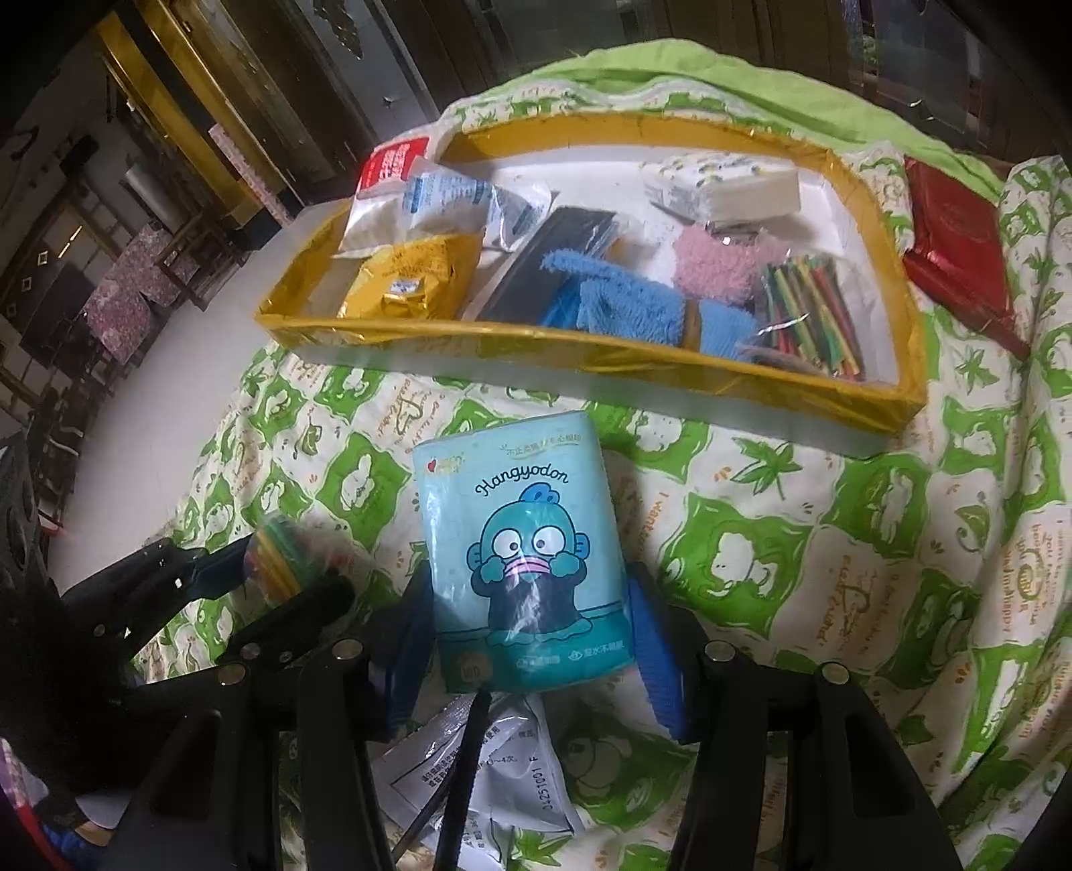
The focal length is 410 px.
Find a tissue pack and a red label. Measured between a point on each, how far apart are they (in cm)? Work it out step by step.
Tissue pack: pixel (515, 500), depth ≈ 10.9 cm
Red label: pixel (392, 161), depth ≈ 19.9 cm
Gap in the image plane ≈ 21.7 cm
Depth gap = 19.9 − 10.9 = 9.0 cm
Straight-line distance = √(gap in the image plane² + depth gap²) = √(21.7² + 9.0²) = 23.5 cm
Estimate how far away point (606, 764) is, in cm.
10.0
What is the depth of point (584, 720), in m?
0.109
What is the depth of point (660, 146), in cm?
18.8
